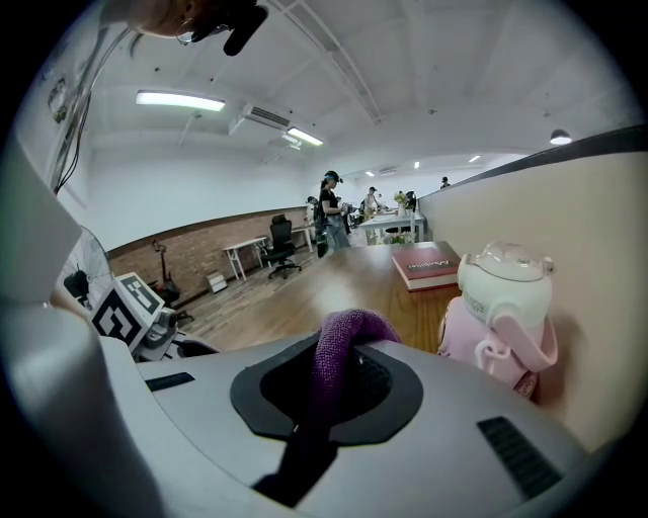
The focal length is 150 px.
The z-distance from the camera to the cloth seen at (x=343, y=339) is 3.1 inches.
The extra depth of the point at (x=338, y=284) over the point at (x=298, y=353) is 15.9 inches.
As the crow flies, the point at (x=469, y=308) to the cloth seen at (x=343, y=339) is 4.3 inches.
Looking through the camera, the point at (x=400, y=178) is about 169.3 inches away.
The Euclidean distance from the point at (x=411, y=265) to the point at (x=298, y=353) measures 17.0 inches.
The distance from the camera to the point at (x=411, y=265) is 16.5 inches.
